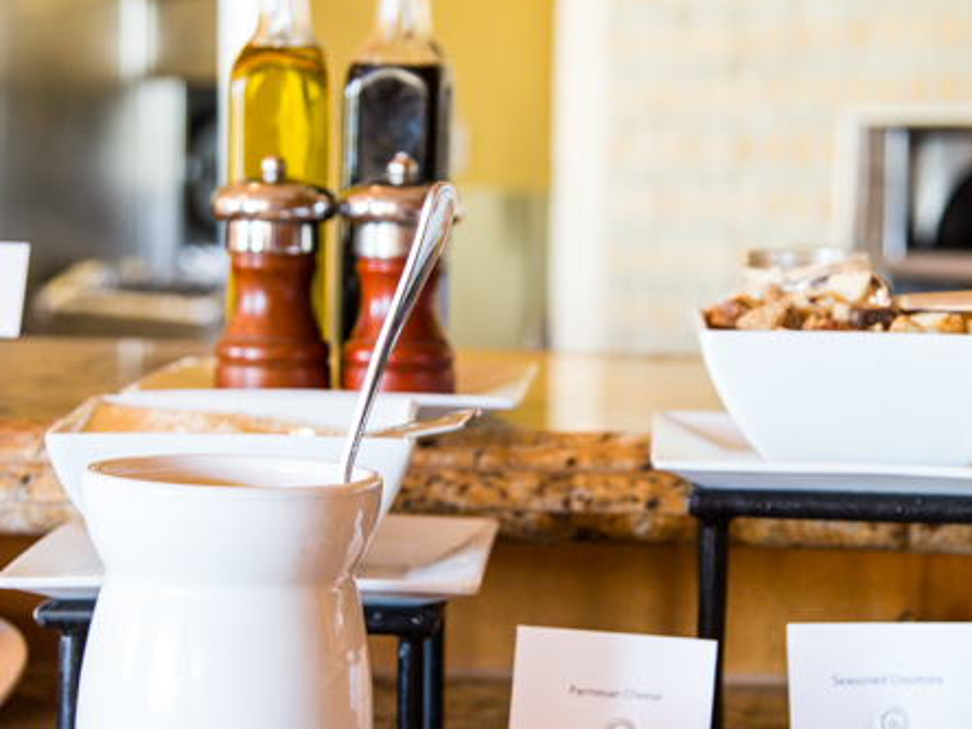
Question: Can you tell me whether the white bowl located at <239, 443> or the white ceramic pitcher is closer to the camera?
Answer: The white ceramic pitcher

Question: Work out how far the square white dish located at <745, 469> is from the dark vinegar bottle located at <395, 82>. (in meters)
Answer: 0.51 metres

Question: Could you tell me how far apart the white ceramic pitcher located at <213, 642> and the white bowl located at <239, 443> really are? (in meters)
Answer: 0.20 metres

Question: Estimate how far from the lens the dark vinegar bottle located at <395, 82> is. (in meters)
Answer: 1.85 metres

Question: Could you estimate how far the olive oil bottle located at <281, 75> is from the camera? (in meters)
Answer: 1.85 metres

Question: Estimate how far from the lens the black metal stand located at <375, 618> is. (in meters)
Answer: 1.40 metres

